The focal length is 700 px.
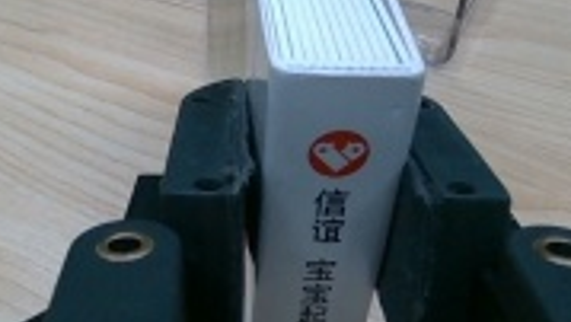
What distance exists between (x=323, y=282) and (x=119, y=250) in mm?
28

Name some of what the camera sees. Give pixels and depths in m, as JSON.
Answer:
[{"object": "thin white book", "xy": [333, 154], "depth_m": 0.078}]

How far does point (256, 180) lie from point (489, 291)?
2.9cm

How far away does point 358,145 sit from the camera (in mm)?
77

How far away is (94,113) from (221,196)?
20.9 cm

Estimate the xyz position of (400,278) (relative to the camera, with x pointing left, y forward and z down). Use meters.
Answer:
(-0.013, 0.084, 0.014)

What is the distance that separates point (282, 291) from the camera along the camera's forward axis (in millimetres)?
89

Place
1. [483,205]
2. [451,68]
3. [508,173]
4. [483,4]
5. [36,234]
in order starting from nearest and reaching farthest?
[483,205]
[36,234]
[508,173]
[451,68]
[483,4]

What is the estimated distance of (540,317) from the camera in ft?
0.211

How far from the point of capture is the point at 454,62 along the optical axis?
30.2 centimetres

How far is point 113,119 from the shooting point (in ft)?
0.879

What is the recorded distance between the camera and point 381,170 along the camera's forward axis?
79 mm

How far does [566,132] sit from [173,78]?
15.7cm

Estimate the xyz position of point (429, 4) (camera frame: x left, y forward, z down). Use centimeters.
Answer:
(-7.0, 33.9, -7.7)

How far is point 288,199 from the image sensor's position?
0.264 feet

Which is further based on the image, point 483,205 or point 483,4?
point 483,4

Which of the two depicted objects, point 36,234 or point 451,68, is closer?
point 36,234

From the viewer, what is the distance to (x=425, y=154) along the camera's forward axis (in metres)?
0.082
